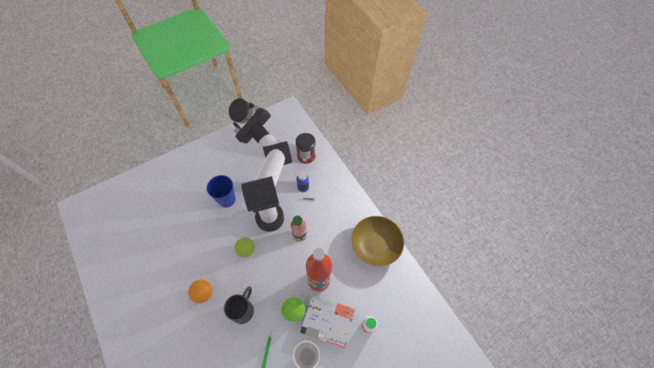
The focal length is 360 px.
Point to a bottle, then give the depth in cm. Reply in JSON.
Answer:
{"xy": [298, 228], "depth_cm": 116.0}

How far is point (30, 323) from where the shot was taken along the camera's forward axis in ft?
5.765

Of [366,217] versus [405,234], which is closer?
[366,217]

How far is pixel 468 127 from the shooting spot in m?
2.356

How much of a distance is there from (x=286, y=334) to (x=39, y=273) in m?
1.565

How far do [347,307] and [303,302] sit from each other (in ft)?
0.455

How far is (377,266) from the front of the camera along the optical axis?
1.174 meters

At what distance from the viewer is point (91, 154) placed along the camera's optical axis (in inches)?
86.99

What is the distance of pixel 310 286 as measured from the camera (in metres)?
1.160

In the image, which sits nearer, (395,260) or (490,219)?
(395,260)

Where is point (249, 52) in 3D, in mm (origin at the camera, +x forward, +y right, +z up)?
(2635, -564, 960)

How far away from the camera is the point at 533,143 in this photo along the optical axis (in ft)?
7.567

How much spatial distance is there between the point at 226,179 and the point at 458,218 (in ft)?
4.511

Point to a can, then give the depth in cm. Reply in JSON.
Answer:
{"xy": [240, 111], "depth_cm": 125.6}

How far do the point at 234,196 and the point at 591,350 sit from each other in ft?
6.049

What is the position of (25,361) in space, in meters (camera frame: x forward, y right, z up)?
(1.681, -1.410, -0.830)

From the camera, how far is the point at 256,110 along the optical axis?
1.235m

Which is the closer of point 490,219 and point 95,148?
point 490,219

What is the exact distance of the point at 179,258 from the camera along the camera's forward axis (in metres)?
1.221
